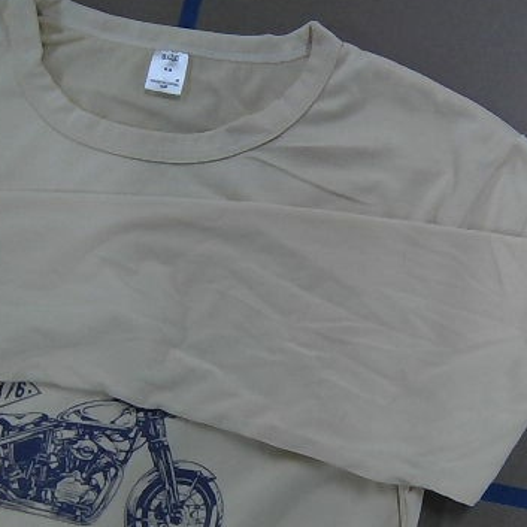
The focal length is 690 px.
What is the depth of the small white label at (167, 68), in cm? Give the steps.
Actual size ≈ 2.5 cm
Endpoints: (163, 91), (171, 50)
Apparent size = √((171 - 163)² + (91 - 50)²) = 42 px
Depth = focal length · actual size / apparent size = 690 · 2.5 / 42 = 41.1 cm
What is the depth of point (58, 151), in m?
0.393
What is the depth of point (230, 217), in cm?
38.2
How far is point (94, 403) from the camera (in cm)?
36.9
